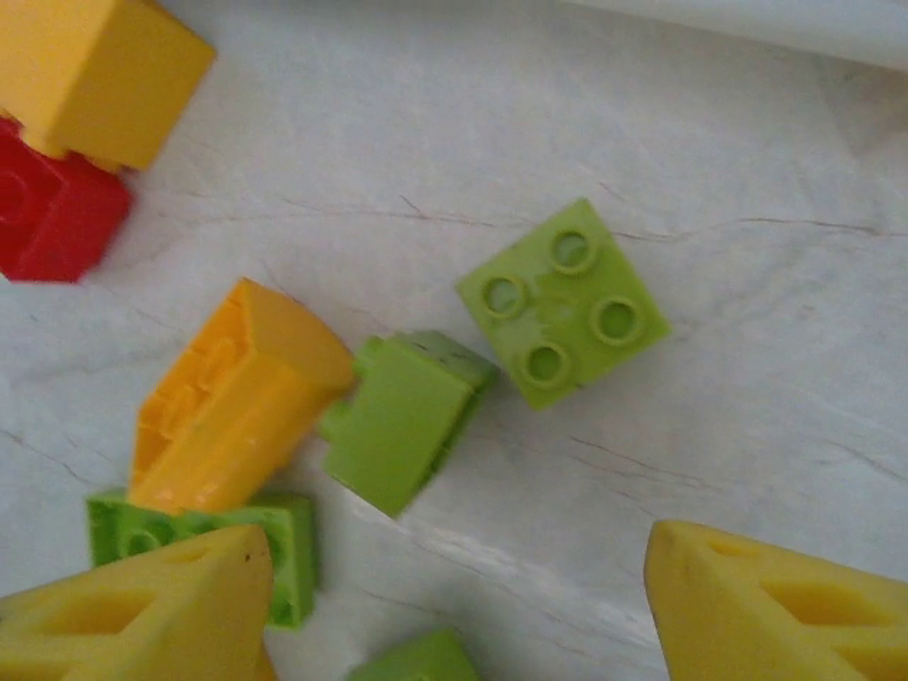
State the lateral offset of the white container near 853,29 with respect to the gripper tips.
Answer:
right 0.060 meters
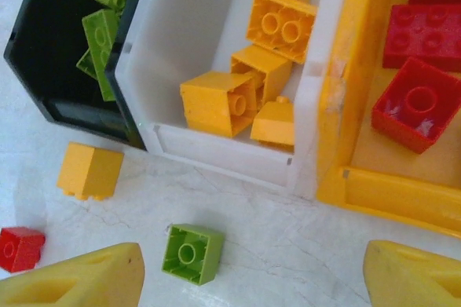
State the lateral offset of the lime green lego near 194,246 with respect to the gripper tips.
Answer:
left 0.036 meters
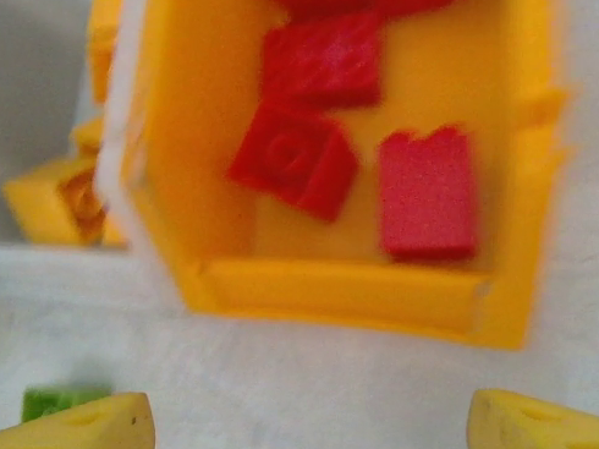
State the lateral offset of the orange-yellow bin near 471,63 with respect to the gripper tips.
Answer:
right 0.066 meters
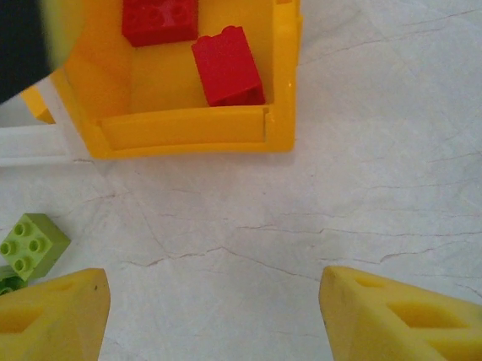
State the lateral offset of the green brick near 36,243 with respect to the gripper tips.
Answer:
left 0.114 meters
